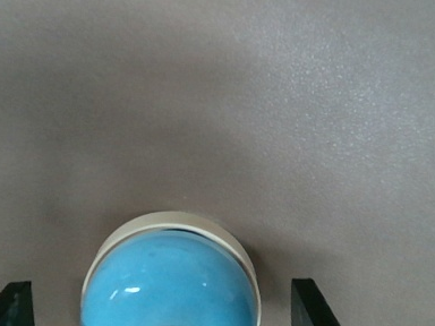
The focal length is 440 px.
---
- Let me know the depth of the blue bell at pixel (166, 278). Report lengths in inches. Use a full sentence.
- The distance between the lens and the blue bell at pixel (166, 278) is 5.3 in.
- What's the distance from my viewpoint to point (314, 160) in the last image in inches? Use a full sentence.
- Point (314, 160) in the last image has a depth from the camera of 6.3 in.
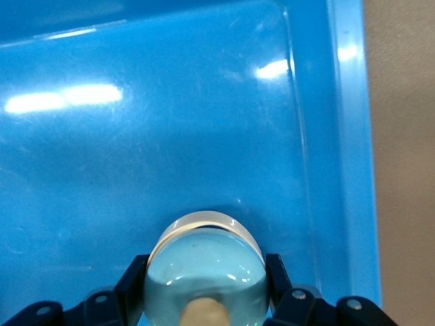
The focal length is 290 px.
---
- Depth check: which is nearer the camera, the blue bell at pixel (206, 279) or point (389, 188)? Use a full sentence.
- Checking the blue bell at pixel (206, 279) against point (389, 188), the one with less depth is the blue bell at pixel (206, 279).
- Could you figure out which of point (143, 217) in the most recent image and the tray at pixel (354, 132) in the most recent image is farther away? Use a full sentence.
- Looking at point (143, 217) in the most recent image and the tray at pixel (354, 132) in the most recent image, the one further back is point (143, 217) in the most recent image.
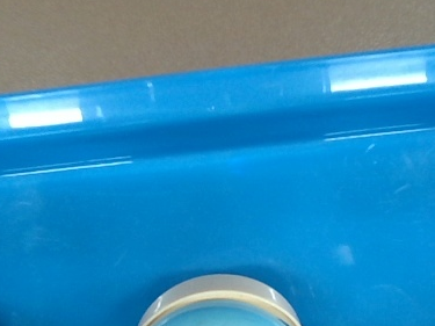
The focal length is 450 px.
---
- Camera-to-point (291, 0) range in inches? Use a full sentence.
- The distance from the camera to point (291, 0) is 6.5 in.
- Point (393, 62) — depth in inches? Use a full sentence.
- From the lens, point (393, 62) is about 5.1 in away.
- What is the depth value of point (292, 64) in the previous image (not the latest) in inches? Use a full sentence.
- From the look of it, point (292, 64) in the previous image (not the latest) is 5.6 in from the camera.
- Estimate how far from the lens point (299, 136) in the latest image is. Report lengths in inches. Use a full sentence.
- Seen from the camera, point (299, 136) in the latest image lies at a depth of 6.3 in.
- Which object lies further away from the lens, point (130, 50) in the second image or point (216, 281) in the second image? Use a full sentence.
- Of point (130, 50) in the second image and point (216, 281) in the second image, the more distant from the viewpoint is point (130, 50) in the second image.
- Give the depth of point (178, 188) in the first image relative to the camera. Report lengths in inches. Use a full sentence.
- Measured from the camera, point (178, 188) in the first image is 6.4 in away.
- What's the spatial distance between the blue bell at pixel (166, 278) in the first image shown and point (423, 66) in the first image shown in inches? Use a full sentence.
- The blue bell at pixel (166, 278) in the first image shown and point (423, 66) in the first image shown are 4.4 in apart.
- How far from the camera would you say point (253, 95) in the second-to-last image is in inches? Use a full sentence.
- Point (253, 95) in the second-to-last image appears at a camera distance of 5.8 in.
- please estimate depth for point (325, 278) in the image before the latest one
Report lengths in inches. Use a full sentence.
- Point (325, 278) in the image before the latest one has a depth from the camera of 6.1 in.
